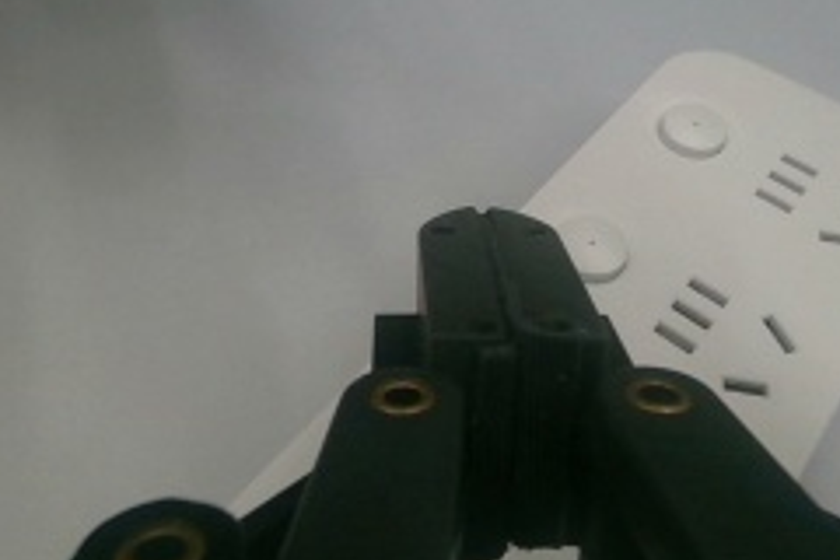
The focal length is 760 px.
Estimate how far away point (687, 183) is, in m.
0.162
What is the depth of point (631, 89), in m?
0.227
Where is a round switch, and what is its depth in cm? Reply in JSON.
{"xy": [596, 250], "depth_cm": 15.0}
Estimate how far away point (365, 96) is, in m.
0.223
